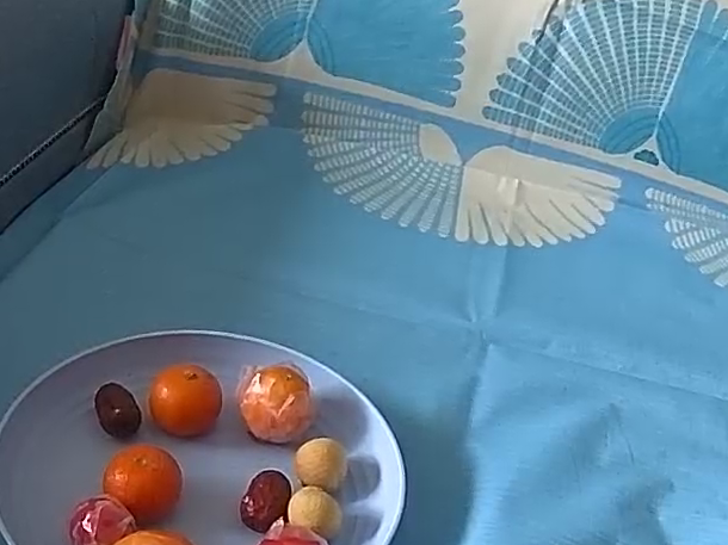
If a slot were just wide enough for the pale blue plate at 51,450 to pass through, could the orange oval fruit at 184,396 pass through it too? yes
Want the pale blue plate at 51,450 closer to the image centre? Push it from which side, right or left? left
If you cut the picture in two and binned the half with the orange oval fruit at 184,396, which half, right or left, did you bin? left
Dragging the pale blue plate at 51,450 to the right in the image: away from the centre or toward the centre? toward the centre
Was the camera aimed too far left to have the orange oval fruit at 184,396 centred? no
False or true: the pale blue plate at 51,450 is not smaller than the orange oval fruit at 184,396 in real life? true
